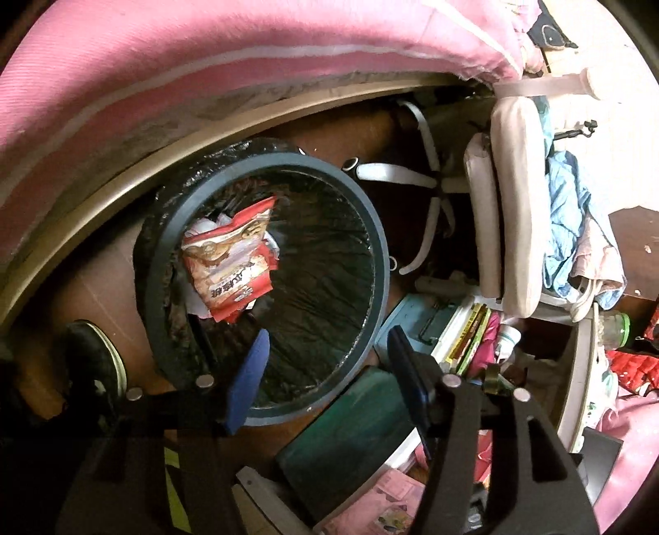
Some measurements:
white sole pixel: [118, 362]
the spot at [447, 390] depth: 7.2 cm.
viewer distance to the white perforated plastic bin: Not in frame.
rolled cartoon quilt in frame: NO.
